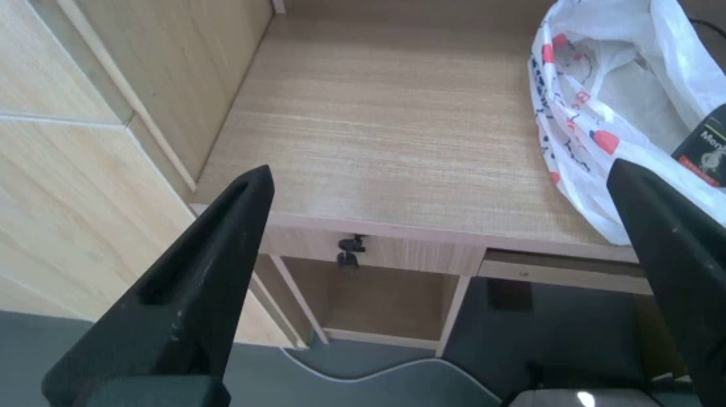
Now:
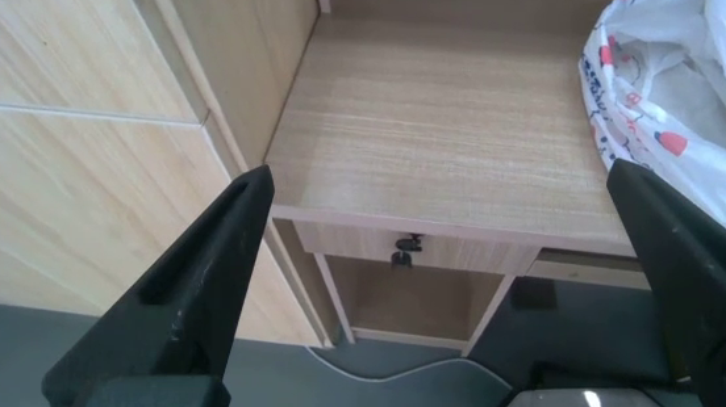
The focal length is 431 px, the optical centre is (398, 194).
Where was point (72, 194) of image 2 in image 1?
[15, 197]
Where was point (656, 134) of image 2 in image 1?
[591, 133]
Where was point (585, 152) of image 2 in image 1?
[530, 152]
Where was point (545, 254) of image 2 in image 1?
[491, 254]
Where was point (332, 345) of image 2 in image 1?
[305, 346]
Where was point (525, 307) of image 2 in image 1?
[503, 308]
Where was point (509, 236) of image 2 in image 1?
[448, 236]
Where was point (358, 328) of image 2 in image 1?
[330, 329]
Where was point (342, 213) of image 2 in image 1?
[280, 213]
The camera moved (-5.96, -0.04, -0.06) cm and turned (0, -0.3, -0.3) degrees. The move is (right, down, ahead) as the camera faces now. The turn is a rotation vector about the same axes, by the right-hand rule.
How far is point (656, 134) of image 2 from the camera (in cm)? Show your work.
Same point in image 1: (591, 133)
Lens distortion: small
Without the rotation = (591, 133) rotated by (0, 0.3, 0.3) degrees = (594, 134)
Shift in x = 594 - 656 = -62 px
Pixels from centre = 594 - 398 = 196 px
Depth = (focal length × move right - pixels from centre × move ahead) / shift = (431 × (-5.96) - 196 × (-0.06)) / (-62) = (-2568.76 - (-11.76)) / (-62) = -2557 / (-62) = 41.2 cm
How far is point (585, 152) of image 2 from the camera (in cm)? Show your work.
Same point in image 1: (530, 152)
Lens distortion: small
Without the rotation = (530, 152) rotated by (0, 0.3, 0.3) degrees = (533, 153)
Shift in x = 533 - 585 = -52 px
Pixels from centre = 533 - 398 = 135 px
Depth = (focal length × move right - pixels from centre × move ahead) / shift = (431 × (-5.96) - 135 × (-0.06)) / (-52) = (-2568.76 - (-8.1)) / (-52) = -2560.66 / (-52) = 49.2 cm
